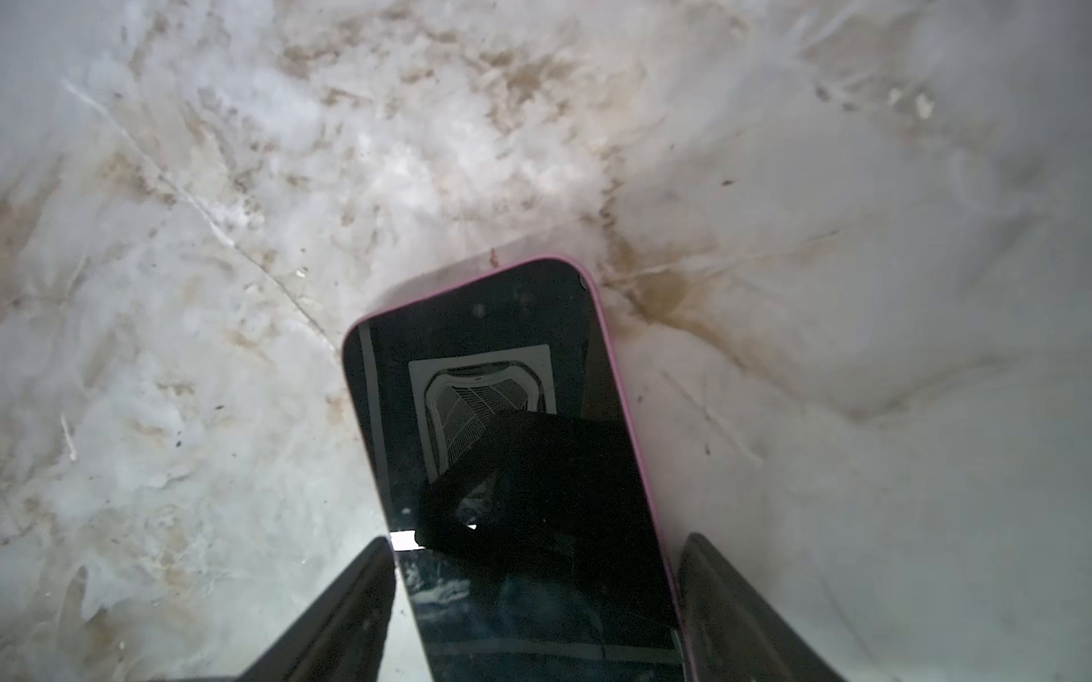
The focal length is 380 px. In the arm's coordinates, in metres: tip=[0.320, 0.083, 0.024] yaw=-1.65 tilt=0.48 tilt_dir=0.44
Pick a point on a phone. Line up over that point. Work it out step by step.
Phone: pixel (483, 373)
Going straight down, the gripper lands at: (540, 543)
Gap right in the picture ≈ -0.015 m
Gap up in the picture ≈ 0.042 m
Picture right, in the arm's axes = (cos(yaw), sin(yaw)) = (cos(-1.65), sin(-1.65)) = (-0.079, -0.997)
Picture up, in the arm's axes = (-sin(yaw), cos(yaw)) = (0.997, -0.079)
Move = gap right * picture right + gap up * picture up = -0.015 * (-0.079, -0.997) + 0.042 * (0.997, -0.079) = (0.043, 0.012) m
Goal = tip + move = (0.320, 0.083) + (0.043, 0.012) = (0.363, 0.095) m
Distance to move = sqrt(0.043^2 + 0.012^2) = 0.045 m
Lined up before the move (within 0.02 m)? 0.045 >= 0.02, so no
